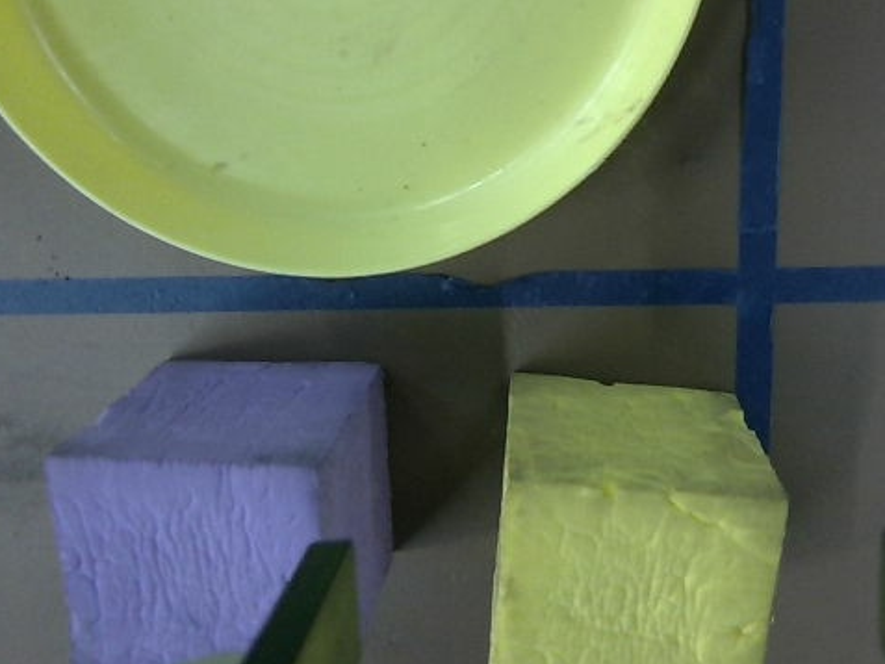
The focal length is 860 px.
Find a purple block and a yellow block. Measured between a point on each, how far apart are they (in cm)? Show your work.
Purple block: at (219, 516), depth ~ 18.0 cm
Yellow block: at (631, 523), depth ~ 17.9 cm
Offset across the image ~ 8.6 cm
Depth offset = 18.0 - 17.9 = 0.1 cm
Straight-line distance = sqrt(offset across the image**2 + depth offset**2) = sqrt(8.6**2 + 0.1**2) = 8.6 cm
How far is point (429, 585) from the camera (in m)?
0.25
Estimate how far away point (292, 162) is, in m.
0.22
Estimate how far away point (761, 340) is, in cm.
23.2
